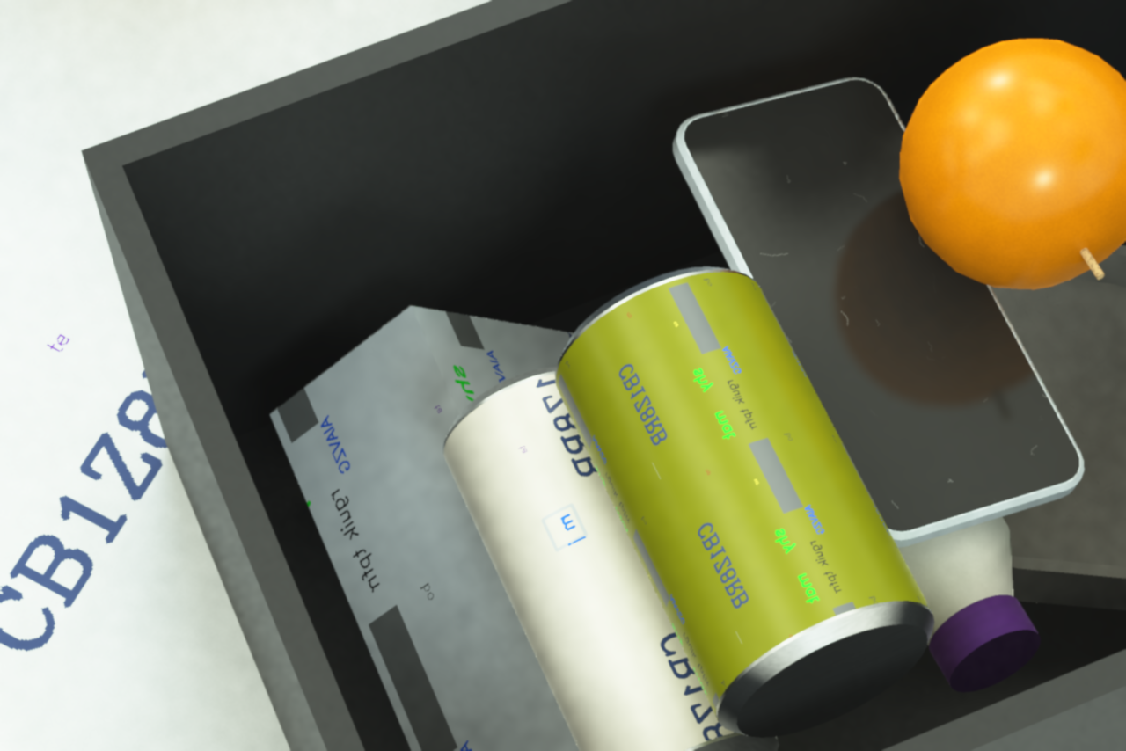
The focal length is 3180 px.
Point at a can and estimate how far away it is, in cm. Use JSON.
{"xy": [742, 502], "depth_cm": 86.7}
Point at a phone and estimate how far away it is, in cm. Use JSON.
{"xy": [878, 309], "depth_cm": 95.6}
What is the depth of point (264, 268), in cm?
100.5
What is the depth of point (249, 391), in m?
1.08
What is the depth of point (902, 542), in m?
0.92
